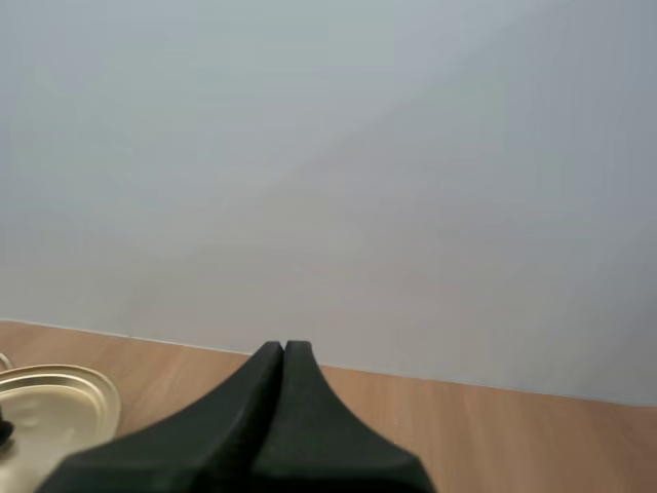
Q: Determine whether the surface at [361, 377] is positioned farther from the camera than the surface at [499, 205].
A: Yes
Q: what's the real distance the surface at [361, 377] to the surface at [270, 32]
No need to be exact.
A: approx 37 centimeters
Q: Give me the depth of the surface at [41, 79]. No need to be exact.
A: Maybe 39 centimeters.
Q: Between the surface at [413, 417] and the surface at [270, 32], what's closest to the camera?
A: It looks like the surface at [270, 32] is nearer.
Q: The surface at [590, 249] is how far from the surface at [413, 417]? No need to be exact.
A: The distance is about 24 centimeters.
Q: What distance is the surface at [590, 249] from the camera at? No need to be exact.
A: 39 centimeters or so.
Q: I'm wondering how far the surface at [41, 79] is from the surface at [540, 459]. No need to be exact.
A: approx 61 centimeters
Q: I'd like the distance from the camera to the surface at [540, 459]. No need to be exact.
A: Approximately 37 centimeters.
